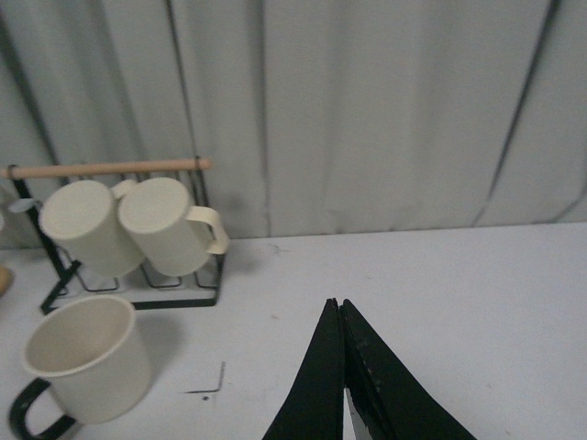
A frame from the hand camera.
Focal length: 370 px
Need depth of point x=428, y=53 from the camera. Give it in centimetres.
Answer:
Close to 44.0 centimetres.
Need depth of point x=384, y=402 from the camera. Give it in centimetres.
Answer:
Close to 6.3 centimetres.
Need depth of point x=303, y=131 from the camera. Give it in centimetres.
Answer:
Close to 48.7 centimetres.
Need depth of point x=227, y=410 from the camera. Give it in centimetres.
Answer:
Close to 35.8 centimetres.
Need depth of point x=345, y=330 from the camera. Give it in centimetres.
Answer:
Close to 8.3 centimetres.
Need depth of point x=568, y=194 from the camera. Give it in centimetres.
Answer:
Close to 58.4 centimetres.
